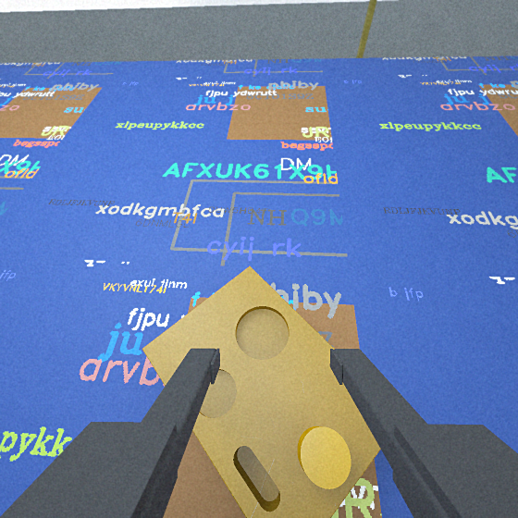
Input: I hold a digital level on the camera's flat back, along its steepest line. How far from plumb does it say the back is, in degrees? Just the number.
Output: 58
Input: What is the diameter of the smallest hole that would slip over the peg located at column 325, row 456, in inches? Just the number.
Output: 1
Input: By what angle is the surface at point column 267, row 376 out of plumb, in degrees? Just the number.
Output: 90
